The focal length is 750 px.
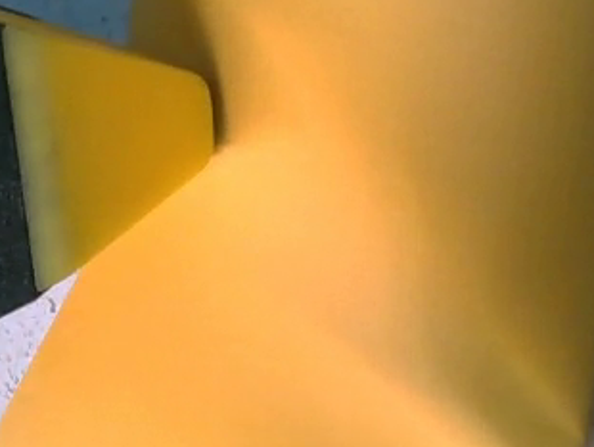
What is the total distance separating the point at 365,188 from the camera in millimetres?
108

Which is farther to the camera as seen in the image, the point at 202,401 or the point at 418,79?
the point at 202,401

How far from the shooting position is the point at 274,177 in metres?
0.12

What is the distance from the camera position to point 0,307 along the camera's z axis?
9.8cm

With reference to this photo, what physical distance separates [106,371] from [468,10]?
0.11m

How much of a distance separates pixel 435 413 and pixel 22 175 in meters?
0.07

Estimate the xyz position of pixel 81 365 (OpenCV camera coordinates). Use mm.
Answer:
(-51, 33, 173)

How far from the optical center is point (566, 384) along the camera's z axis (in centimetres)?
9.4

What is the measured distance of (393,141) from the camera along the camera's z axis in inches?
4.07

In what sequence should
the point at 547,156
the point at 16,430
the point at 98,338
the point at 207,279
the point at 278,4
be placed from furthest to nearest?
1. the point at 16,430
2. the point at 98,338
3. the point at 207,279
4. the point at 278,4
5. the point at 547,156

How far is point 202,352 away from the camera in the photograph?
0.14m

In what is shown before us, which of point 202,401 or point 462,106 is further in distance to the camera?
point 202,401

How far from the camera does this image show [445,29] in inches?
3.75

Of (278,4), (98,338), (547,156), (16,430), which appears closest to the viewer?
(547,156)

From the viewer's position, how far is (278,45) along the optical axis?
0.11 meters

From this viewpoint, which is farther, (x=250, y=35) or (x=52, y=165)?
(x=250, y=35)

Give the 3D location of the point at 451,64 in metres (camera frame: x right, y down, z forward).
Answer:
(0.019, -0.020, 0.096)

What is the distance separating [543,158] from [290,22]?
42 mm

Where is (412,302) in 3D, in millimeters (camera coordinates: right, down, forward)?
(16, 11, 107)

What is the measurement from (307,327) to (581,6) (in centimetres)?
6.2

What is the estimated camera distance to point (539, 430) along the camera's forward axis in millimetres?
98

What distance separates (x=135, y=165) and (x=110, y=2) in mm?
47

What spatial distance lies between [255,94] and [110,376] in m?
0.08
